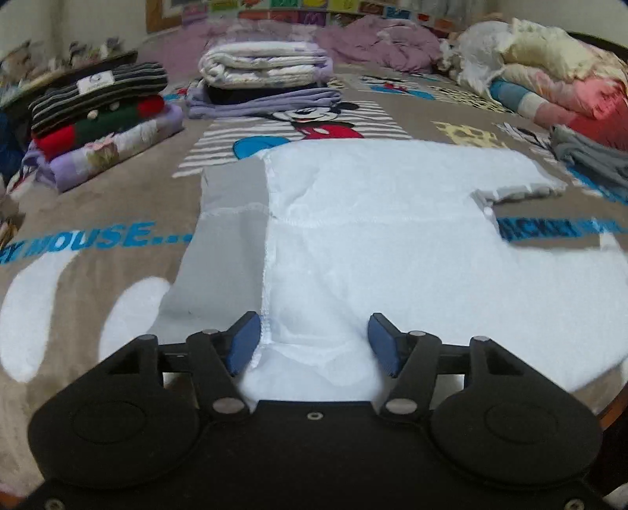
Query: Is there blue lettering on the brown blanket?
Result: Yes, the brown blanket has blue lettering on it.
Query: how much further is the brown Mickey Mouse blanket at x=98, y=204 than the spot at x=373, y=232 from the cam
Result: 3.7 centimetres
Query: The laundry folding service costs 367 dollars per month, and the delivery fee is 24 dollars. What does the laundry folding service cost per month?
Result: The laundry folding service costs 367 dollars per month.
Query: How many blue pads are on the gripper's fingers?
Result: Two blue pads.
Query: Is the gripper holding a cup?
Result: No, it isn't.
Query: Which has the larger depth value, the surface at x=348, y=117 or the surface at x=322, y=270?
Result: the surface at x=348, y=117
